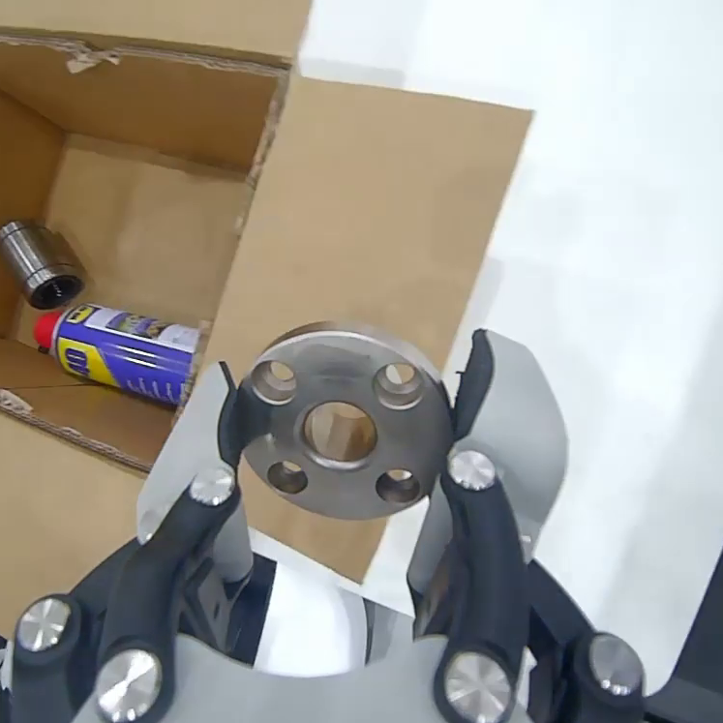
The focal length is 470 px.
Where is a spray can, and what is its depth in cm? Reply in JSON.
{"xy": [118, 348], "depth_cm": 36.5}
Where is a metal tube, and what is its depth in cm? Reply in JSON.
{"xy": [49, 281], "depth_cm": 40.8}
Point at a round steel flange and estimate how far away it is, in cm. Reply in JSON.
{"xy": [354, 440], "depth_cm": 12.2}
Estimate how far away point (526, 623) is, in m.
0.066
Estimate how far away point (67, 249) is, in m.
0.445
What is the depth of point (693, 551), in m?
0.329
